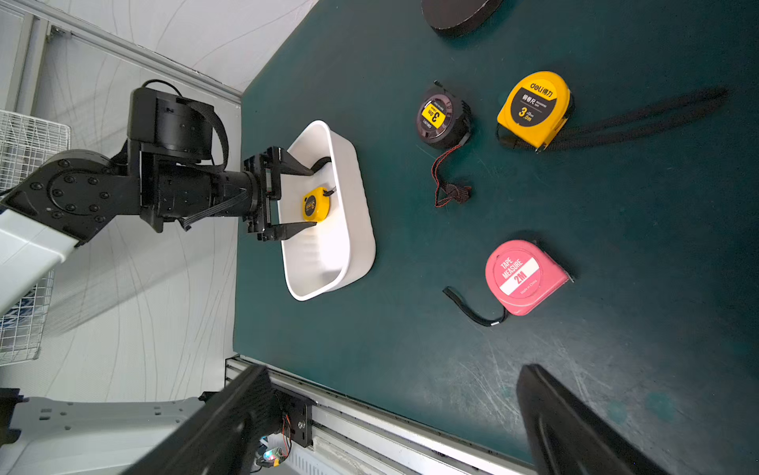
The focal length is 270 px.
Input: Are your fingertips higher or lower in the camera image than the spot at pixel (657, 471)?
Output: higher
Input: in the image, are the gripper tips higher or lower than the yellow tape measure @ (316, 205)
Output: lower
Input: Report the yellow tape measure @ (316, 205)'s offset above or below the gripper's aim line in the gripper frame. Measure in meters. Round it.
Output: down by 0.08 meters
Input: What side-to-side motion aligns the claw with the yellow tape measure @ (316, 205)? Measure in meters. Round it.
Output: left by 0.12 meters
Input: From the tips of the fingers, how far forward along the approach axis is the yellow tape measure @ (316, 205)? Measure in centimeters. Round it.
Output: 37 centimeters
